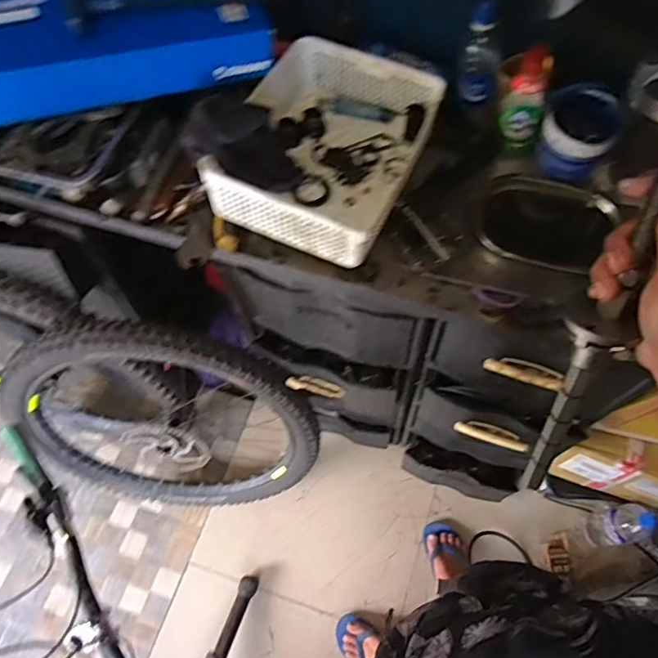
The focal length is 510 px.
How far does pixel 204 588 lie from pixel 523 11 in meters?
1.419

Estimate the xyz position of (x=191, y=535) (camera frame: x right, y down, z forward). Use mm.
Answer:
(-382, 585, 1385)

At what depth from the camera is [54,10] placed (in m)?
0.744

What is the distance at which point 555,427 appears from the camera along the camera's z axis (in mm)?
474

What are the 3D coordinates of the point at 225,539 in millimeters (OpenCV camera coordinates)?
(-289, 596, 1381)

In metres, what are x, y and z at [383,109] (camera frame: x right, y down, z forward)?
(0.091, -0.346, 0.876)

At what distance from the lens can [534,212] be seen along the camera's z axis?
896mm

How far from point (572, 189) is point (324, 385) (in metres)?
0.546

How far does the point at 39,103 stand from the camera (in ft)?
2.445

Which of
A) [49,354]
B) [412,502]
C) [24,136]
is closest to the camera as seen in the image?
[24,136]

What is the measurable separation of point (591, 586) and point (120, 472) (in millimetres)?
1244

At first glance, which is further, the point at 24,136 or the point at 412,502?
the point at 412,502

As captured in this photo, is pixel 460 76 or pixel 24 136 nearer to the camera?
pixel 24 136

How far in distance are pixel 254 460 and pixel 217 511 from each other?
21.0 cm

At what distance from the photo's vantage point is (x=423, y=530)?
53.12 inches

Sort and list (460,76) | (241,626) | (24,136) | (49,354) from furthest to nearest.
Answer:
1. (241,626)
2. (49,354)
3. (460,76)
4. (24,136)

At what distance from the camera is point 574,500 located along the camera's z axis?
1.340m

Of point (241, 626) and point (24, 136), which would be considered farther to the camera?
point (241, 626)

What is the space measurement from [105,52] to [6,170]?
0.214 metres

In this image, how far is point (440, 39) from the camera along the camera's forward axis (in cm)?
80.9

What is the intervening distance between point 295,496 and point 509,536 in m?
0.602

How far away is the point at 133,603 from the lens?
1311 millimetres

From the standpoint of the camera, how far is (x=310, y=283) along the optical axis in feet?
2.551
